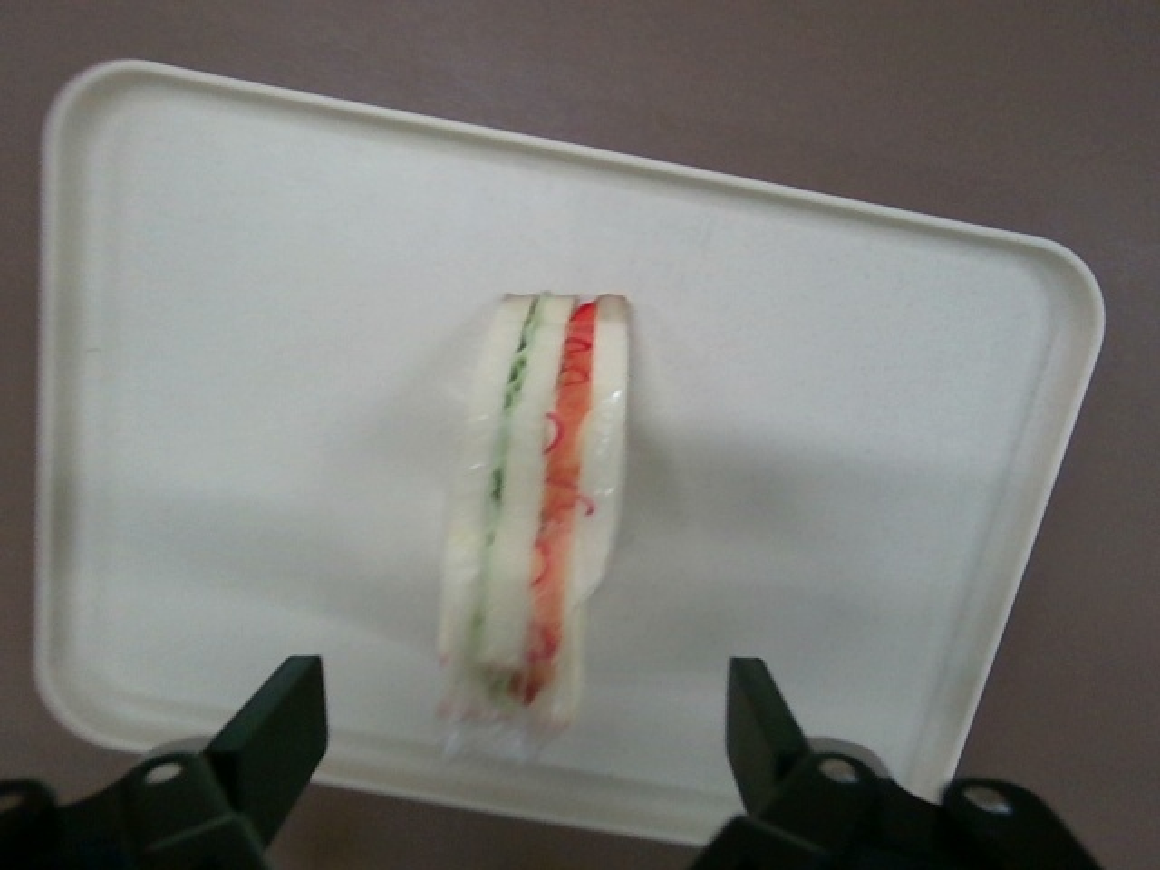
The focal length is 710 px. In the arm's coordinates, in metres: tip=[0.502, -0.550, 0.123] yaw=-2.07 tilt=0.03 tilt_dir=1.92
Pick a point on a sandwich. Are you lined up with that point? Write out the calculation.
Sandwich: pixel (537, 506)
Where the gripper would land: (547, 582)
Offset right in the picture: about -0.004 m
Offset up in the picture: about 0.023 m
Picture right, in the arm's axes = (cos(yaw), sin(yaw)) = (cos(-2.07), sin(-2.07)) = (-0.479, -0.878)
Picture up, in the arm's axes = (-sin(yaw), cos(yaw)) = (0.878, -0.479)
Move = offset right * picture right + offset up * picture up = -0.004 * (-0.479, -0.878) + 0.023 * (0.878, -0.479) = (0.022, -0.008) m
New position = tip + move = (0.502, -0.550) + (0.022, -0.008) = (0.524, -0.558) m
Distance to move = sqrt(0.022^2 + (-0.008)^2) = 0.023 m
Lined up (within 0.02 m)? 0.023 >= 0.02, so no
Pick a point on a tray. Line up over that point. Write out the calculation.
Tray: pixel (220, 363)
Where the gripper would land: (547, 582)
Offset right in the picture: about -0.128 m
Offset up in the picture: about 0.063 m
Picture right, in the arm's axes = (cos(yaw), sin(yaw)) = (cos(-2.07), sin(-2.07)) = (-0.479, -0.878)
Picture up, in the arm's axes = (-sin(yaw), cos(yaw)) = (0.878, -0.479)
Move = offset right * picture right + offset up * picture up = -0.128 * (-0.479, -0.878) + 0.063 * (0.878, -0.479) = (0.117, 0.082) m
New position = tip + move = (0.502, -0.550) + (0.117, 0.082) = (0.619, -0.468) m
Distance to move = sqrt(0.117^2 + 0.082^2) = 0.143 m
Lined up before the move (within 0.02 m)? 0.143 >= 0.02, so no
